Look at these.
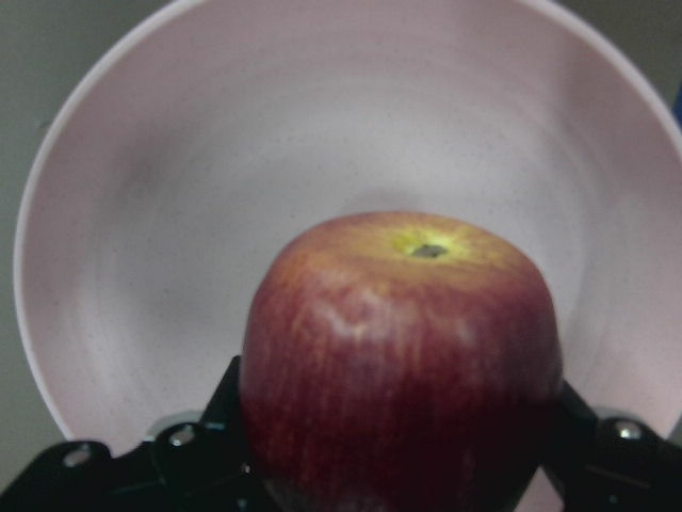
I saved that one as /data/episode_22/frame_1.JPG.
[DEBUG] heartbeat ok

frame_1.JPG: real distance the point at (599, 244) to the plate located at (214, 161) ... 12.1 centimetres
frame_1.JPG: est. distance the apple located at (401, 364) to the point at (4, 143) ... 14.9 centimetres
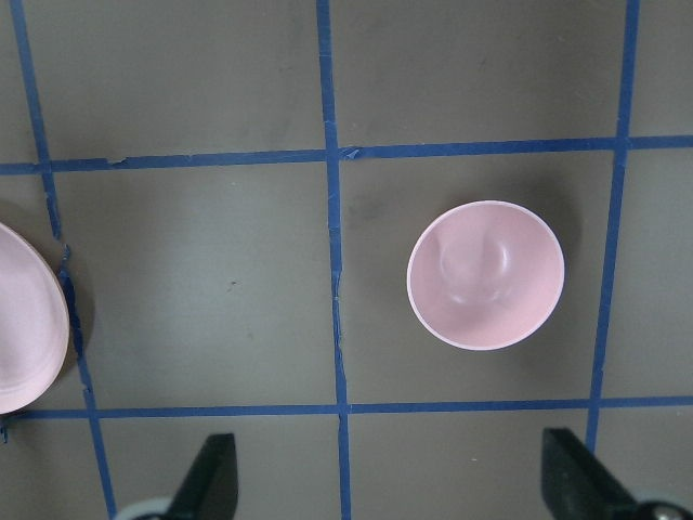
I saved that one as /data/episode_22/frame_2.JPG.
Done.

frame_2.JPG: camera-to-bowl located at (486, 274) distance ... 43.8 centimetres
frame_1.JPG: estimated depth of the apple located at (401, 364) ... 9.4 centimetres
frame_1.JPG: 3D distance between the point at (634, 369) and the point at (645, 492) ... 7.6 centimetres
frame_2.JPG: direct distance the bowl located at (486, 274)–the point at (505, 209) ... 7.3 centimetres
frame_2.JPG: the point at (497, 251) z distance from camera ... 43.1 centimetres
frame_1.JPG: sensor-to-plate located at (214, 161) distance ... 15.3 centimetres
